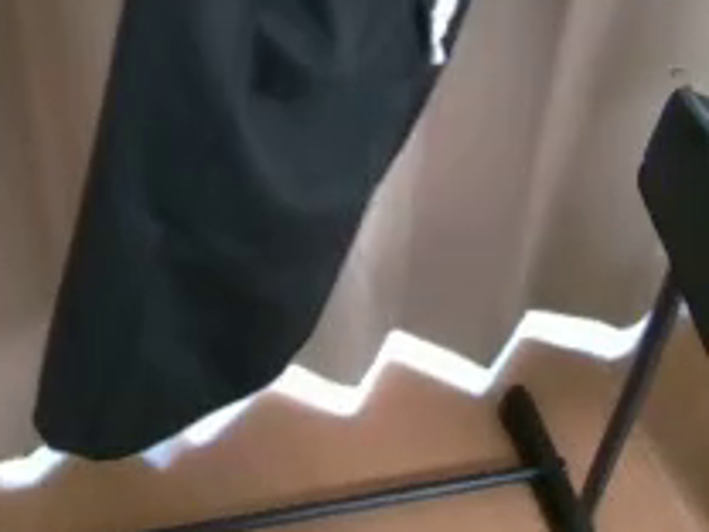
**Which sits in front relative to the camera, the point at (547, 298) or the point at (144, 66)?
A) the point at (547, 298)
B) the point at (144, 66)**
B

**Looking at this photo, is the point at (155, 274) farther from the camera than the point at (570, 458)?
A) No
B) Yes**
A

**How much distance separates the camera from the point at (291, 267)?
A) 143.7 centimeters
B) 67.6 centimeters
C) 31.8 centimeters**
B

**Work out how far the point at (570, 458) is from the point at (155, 274).
A) 161.0 centimeters
B) 98.8 centimeters
C) 60.6 centimeters
D) 37.2 centimeters**
B

**Tell me how far it is between the point at (335, 172) and the point at (547, 298).
A) 43.0 centimeters
B) 197.7 centimeters
C) 92.2 centimeters
D) 20.1 centimeters**
C

**Compare the depth of the point at (414, 448) and the point at (335, 172). Which is farther?
A) the point at (414, 448)
B) the point at (335, 172)**
A

